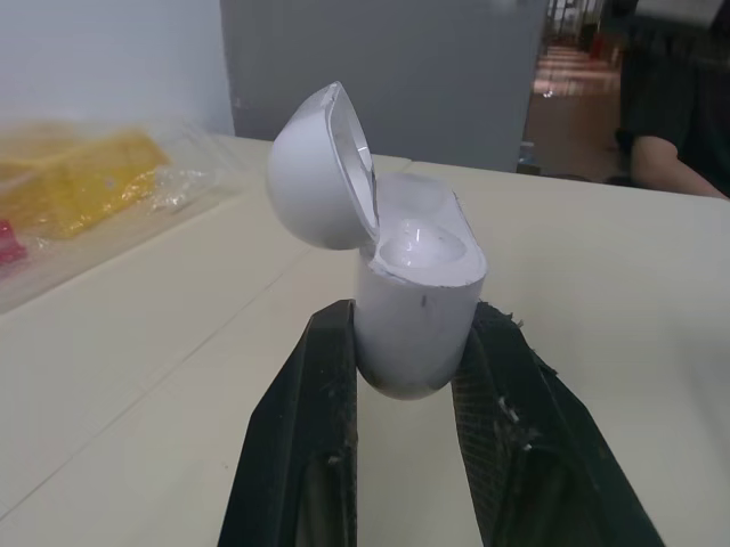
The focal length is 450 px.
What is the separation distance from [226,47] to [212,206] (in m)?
0.45

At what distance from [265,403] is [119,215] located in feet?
1.48

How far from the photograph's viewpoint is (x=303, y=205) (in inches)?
2.60

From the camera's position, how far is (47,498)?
0.20 m

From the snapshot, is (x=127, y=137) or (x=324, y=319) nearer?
(x=324, y=319)

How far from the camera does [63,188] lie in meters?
0.40

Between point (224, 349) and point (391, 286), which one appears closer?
point (391, 286)

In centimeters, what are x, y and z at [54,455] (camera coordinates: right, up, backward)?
(-15.6, -9.0, -22.1)

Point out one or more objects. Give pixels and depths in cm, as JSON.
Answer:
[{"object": "white earbud case", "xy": [413, 318], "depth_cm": 6.9}]

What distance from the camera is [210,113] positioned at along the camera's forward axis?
800 millimetres

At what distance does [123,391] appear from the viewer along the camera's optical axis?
25.9 cm

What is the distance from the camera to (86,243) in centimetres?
41.2

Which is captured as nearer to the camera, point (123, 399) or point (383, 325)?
point (383, 325)

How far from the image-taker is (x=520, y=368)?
6.7 centimetres

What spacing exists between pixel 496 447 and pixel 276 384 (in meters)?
0.03

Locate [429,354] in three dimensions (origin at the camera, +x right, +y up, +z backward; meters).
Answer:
(0.010, -0.013, -0.073)

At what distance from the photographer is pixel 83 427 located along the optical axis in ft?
0.77

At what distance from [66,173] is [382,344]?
1.440 feet
